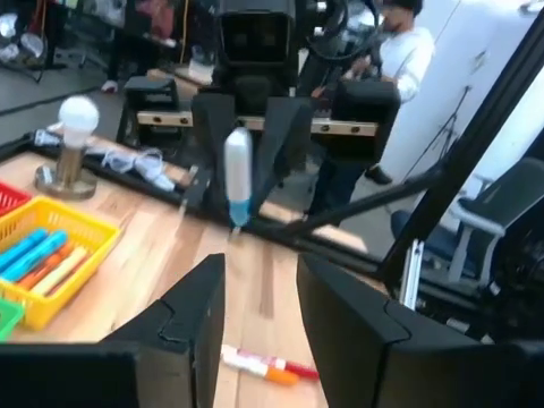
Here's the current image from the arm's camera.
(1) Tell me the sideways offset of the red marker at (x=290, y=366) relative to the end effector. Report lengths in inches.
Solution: Maybe 2.3 inches right.
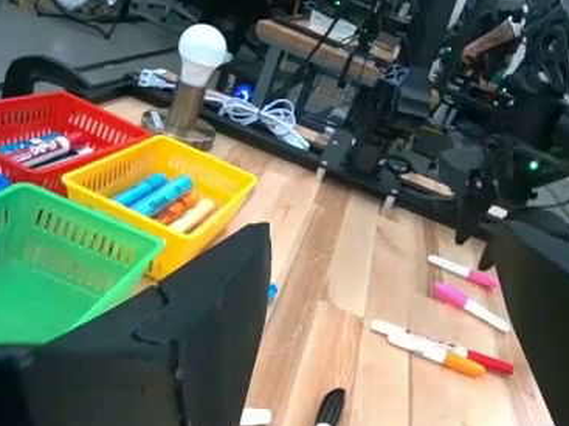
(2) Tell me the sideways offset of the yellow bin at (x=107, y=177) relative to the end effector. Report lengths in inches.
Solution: Maybe 8.4 inches left.
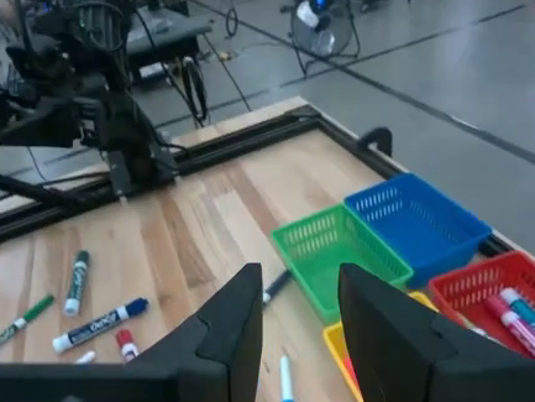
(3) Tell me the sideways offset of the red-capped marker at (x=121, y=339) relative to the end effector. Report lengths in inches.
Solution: Maybe 7.1 inches left.
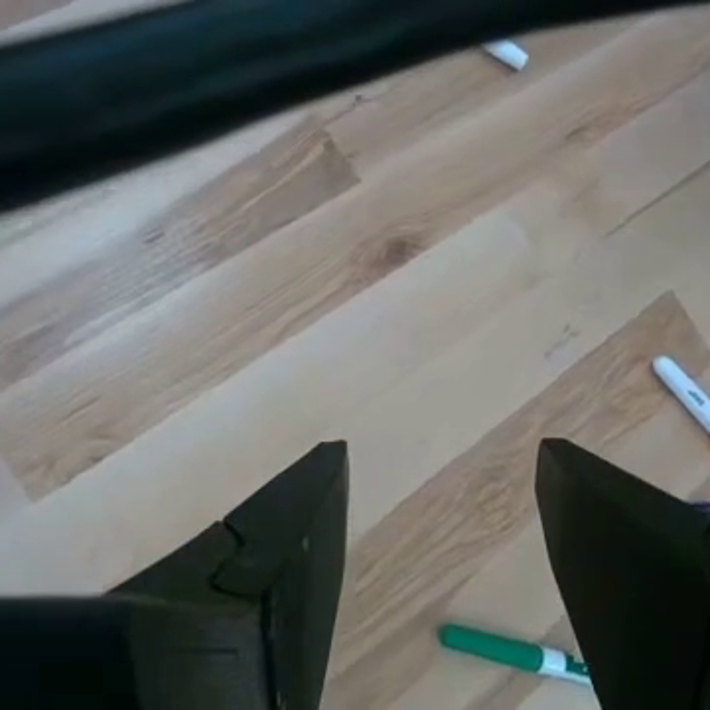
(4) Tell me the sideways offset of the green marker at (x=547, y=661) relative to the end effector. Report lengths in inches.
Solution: Maybe 2.3 inches right.
